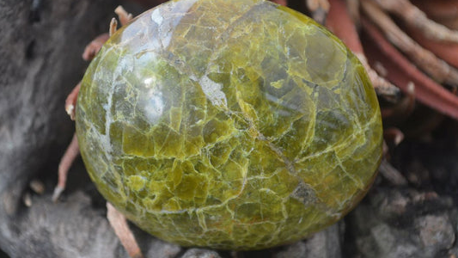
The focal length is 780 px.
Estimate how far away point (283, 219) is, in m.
0.16
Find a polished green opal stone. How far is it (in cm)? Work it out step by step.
Location: (229, 123)
Endpoints: (79, 102), (381, 144)
Apparent size = √((381 − 79)² + (144 − 102)²) = 305 px
Physical size ≈ 6.3 cm
Depth = focal length × physical size ÷ apparent size = 780 × 6.3 ÷ 305 = 16.1 cm
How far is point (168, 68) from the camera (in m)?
0.16
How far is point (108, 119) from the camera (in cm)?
16.3
